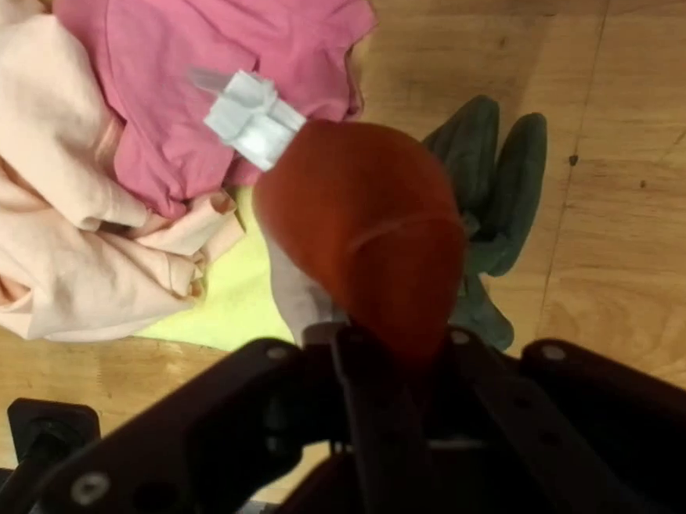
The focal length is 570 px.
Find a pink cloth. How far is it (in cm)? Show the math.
Pixel: (225, 12)
Endpoints: (106, 97), (365, 0)
Size in the image = sqrt((365 - 106)^2 + (97 - 0)^2) = 277 px
True size ≈ 14.9 cm
Distance = focal length * true size / size in the image = 570 * 14.9 / 277 = 30.7 cm
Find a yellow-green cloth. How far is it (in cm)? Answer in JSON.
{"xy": [235, 317], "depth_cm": 39.7}
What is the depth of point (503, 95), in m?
0.328
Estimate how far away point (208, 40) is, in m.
0.315
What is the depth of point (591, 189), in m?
0.341
